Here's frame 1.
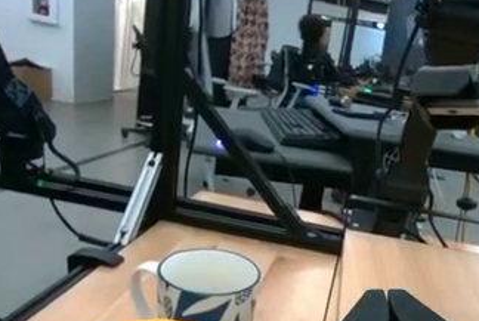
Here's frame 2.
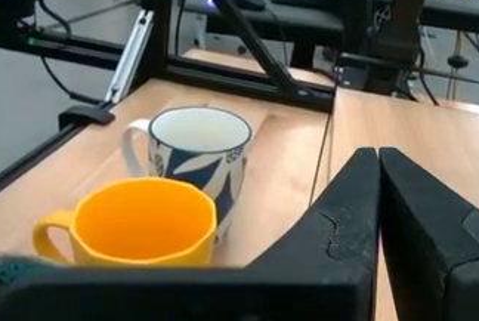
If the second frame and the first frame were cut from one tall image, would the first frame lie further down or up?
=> up
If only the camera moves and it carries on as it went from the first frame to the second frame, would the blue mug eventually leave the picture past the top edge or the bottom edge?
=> the top edge
